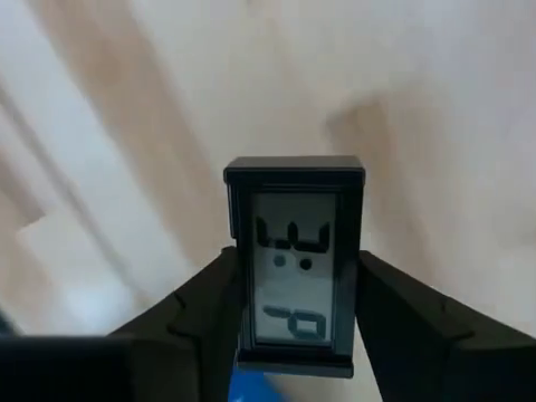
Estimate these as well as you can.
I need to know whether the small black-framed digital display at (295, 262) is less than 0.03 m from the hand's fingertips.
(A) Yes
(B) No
A
